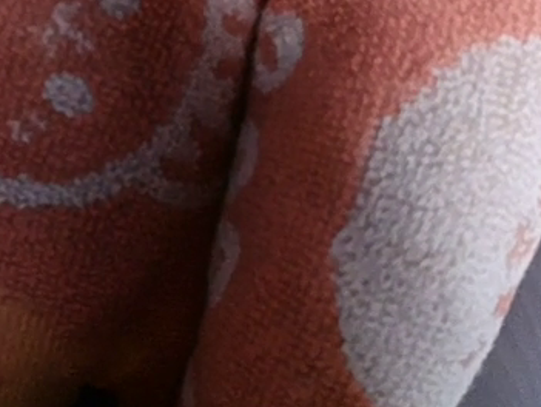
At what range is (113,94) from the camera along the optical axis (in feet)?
0.224

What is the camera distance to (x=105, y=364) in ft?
0.270

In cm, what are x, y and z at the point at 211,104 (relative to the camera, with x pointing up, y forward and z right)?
(1.5, 7.9, -0.9)

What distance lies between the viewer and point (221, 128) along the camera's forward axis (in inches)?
3.20

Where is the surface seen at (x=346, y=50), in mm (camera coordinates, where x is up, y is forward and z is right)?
(19, 62, 10)

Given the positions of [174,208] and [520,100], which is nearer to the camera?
[520,100]

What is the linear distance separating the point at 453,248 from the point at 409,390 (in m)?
0.018

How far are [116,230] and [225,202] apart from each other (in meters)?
0.017

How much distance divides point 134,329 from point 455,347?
2.00 inches

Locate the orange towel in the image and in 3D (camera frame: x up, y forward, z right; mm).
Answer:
(185, 154), at (7, 79, -13)

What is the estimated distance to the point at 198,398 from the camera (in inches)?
2.96

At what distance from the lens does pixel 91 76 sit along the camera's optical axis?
65mm

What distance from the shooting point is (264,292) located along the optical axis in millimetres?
67

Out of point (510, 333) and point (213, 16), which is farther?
point (510, 333)

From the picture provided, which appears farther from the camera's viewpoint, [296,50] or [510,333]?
[510,333]

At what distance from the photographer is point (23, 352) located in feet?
0.231

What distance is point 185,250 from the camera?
85mm

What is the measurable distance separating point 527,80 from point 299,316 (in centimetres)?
4.0
